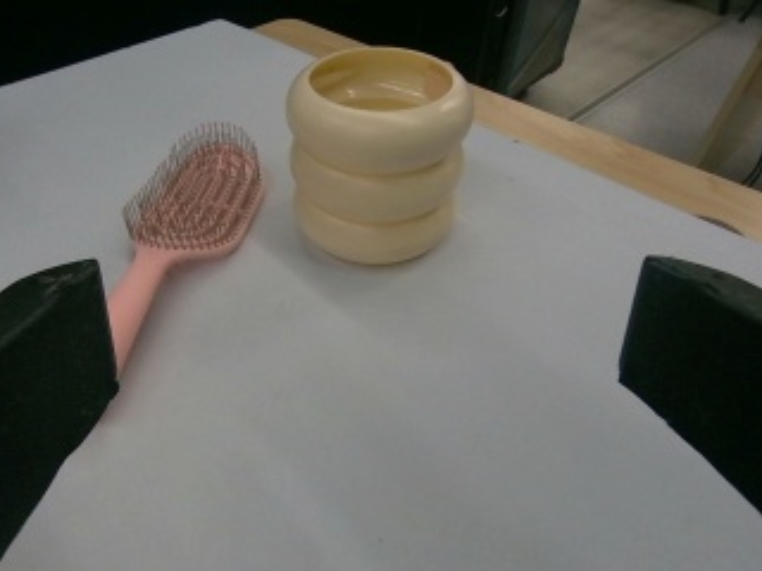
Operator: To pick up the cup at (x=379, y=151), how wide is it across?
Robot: 9.6 cm.
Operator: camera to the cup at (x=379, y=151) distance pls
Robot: 25.7 cm.
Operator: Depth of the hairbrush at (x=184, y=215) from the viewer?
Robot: 34.0 cm.
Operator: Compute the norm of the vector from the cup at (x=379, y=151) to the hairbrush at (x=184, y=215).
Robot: 14.7 cm.
